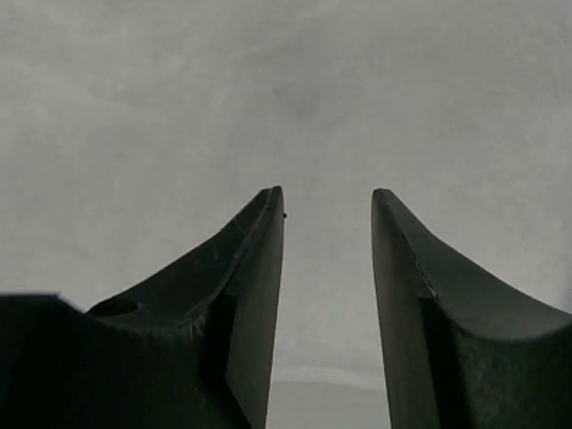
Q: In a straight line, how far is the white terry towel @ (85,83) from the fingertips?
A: 5.5 inches.
